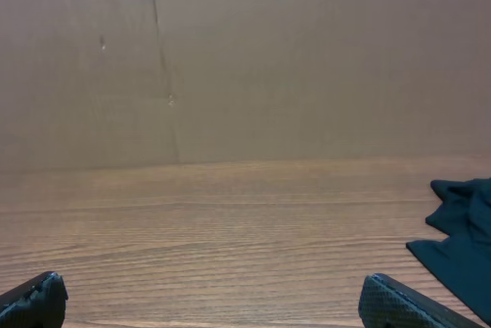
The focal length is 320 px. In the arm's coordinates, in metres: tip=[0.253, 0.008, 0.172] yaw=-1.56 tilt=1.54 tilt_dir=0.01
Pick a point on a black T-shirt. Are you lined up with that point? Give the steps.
Black T-shirt: at (484, 238)
Where the gripper would land if lowered straight down: below the image
Offset right in the image: about 0.292 m
Offset up in the image: about 0.215 m
Image right, in the arm's axes = (cos(yaw), sin(yaw)) = (cos(-1.56), sin(-1.56)) = (0.011, -1.000)
Image up, in the arm's axes = (-sin(yaw), cos(yaw)) = (1.000, 0.011)
Move = offset right * image right + offset up * image up = 0.292 * (0.011, -1.000) + 0.215 * (1.000, 0.011) = (0.218, -0.290) m
New position = tip + move = (0.253, 0.008) + (0.218, -0.290) = (0.471, -0.282) m
Length of the move = sqrt(0.218^2 + (-0.290)^2) = 0.363 m
Lined up (within 0.02 m)? 0.363 >= 0.02, so no
